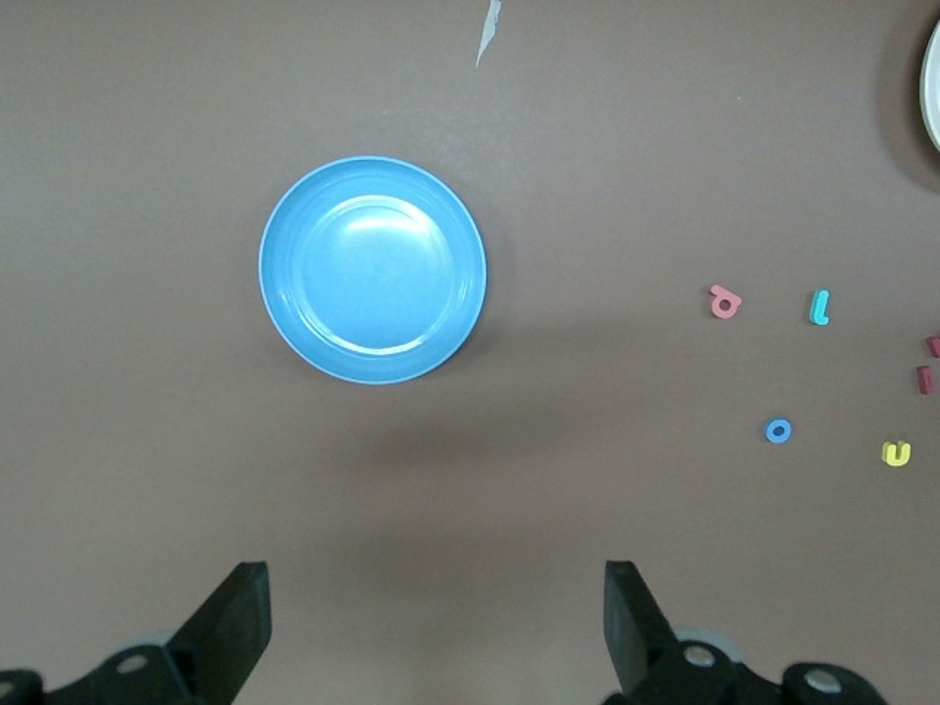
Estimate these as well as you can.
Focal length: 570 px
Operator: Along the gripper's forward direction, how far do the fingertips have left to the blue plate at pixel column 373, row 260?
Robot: 362 mm
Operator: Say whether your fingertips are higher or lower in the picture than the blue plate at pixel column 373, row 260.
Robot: lower
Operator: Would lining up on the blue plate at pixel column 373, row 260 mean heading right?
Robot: no
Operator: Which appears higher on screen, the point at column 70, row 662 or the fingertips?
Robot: the fingertips
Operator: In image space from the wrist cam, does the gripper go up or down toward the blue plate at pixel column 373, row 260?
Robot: up
